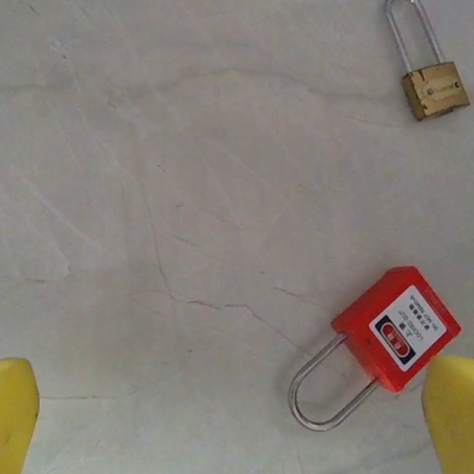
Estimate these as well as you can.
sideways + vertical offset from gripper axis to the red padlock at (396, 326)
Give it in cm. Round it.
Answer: Move 8 cm right and 7 cm down.
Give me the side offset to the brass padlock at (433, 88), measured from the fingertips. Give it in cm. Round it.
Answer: 11 cm right, approximately.
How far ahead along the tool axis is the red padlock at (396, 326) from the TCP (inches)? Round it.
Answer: 4 in forward.
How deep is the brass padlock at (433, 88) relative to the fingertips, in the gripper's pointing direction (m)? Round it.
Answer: 0.18 m.
